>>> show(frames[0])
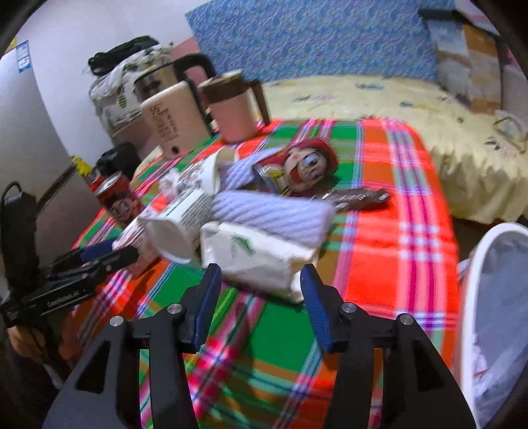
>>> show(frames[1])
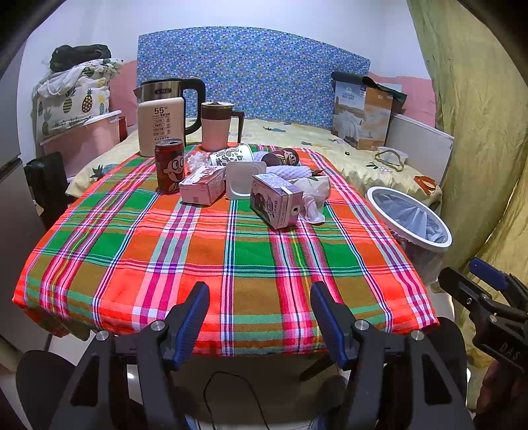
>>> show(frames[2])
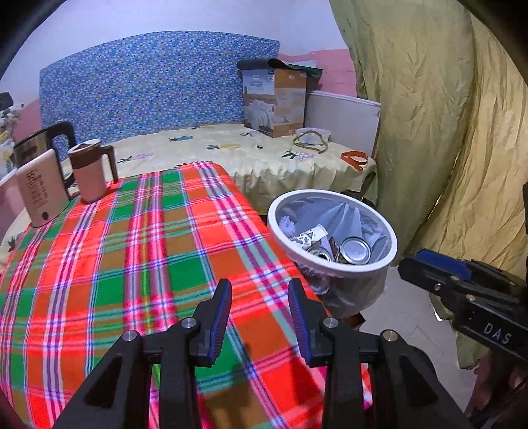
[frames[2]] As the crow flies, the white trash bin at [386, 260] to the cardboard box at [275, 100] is 124.2 cm.
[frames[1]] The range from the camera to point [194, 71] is 112.5 cm.
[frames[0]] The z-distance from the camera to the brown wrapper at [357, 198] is 17.7 cm.
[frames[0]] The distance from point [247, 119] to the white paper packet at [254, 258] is 30.1 cm.
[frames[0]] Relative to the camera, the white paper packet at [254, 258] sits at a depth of 13.7 cm.
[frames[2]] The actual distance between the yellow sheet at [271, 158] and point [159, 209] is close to 60.0 cm.
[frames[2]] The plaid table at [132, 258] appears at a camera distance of 24.0 cm.
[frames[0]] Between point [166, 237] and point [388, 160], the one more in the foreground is point [166, 237].
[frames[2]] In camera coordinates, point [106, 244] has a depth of 25.1 cm.
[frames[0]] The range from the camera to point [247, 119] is 34.9 cm.
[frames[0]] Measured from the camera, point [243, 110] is 33.3 cm away.
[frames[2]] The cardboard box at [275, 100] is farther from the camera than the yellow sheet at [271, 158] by 30.0 cm.
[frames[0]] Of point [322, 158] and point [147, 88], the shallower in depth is point [322, 158].
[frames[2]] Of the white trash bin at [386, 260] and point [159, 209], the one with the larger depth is point [159, 209].
